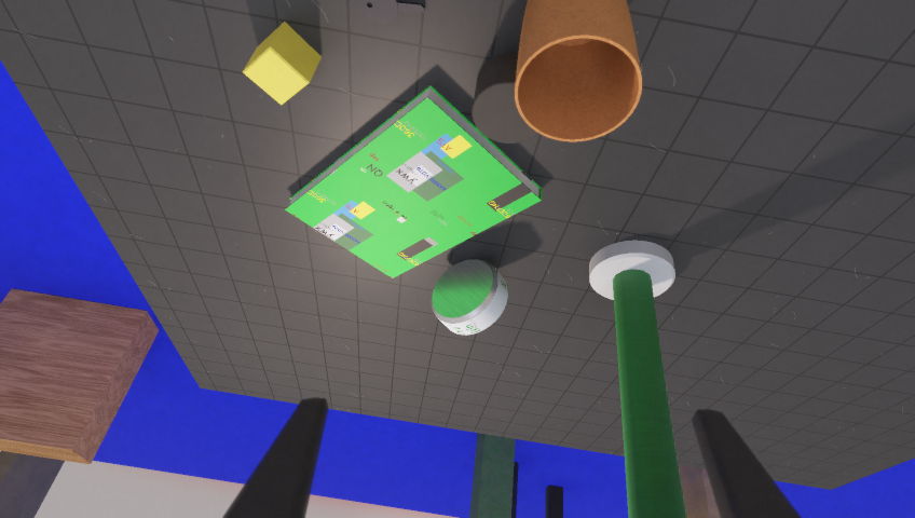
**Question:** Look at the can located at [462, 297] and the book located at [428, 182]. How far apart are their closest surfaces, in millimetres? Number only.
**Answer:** 28

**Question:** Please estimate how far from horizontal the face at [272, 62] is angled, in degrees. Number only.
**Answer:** 0

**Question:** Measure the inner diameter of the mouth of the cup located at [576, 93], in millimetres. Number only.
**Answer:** 69

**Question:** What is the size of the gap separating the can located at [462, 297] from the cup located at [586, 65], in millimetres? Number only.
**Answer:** 253

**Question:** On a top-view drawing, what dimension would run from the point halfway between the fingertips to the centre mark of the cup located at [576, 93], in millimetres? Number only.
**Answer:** 84

